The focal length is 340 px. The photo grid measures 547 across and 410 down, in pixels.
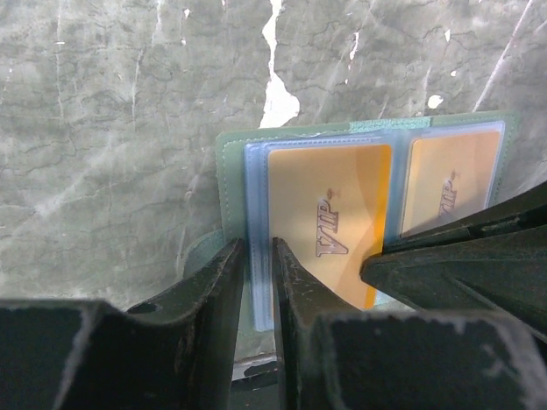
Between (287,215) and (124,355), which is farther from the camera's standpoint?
(287,215)

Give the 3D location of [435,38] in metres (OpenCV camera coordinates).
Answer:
(0.073, -0.075, 0.153)

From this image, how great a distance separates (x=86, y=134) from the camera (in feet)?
0.39

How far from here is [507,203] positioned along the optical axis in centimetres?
14.4

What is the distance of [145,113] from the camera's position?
124 millimetres

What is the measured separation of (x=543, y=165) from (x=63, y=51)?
0.834 ft

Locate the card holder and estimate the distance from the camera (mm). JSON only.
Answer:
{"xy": [257, 194], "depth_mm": 146}

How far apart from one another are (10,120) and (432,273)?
0.548 ft

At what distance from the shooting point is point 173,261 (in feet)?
0.49

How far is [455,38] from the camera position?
157 millimetres

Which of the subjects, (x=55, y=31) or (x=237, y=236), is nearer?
(x=55, y=31)

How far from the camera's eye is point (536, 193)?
139 millimetres

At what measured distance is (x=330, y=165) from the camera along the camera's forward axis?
0.15 meters

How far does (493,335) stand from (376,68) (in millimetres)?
138

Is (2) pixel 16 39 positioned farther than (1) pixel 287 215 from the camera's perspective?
No

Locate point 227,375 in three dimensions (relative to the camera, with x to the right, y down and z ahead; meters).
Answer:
(-0.012, 0.045, 0.091)

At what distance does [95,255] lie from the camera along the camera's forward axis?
136 mm

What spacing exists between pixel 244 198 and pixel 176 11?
0.242 ft
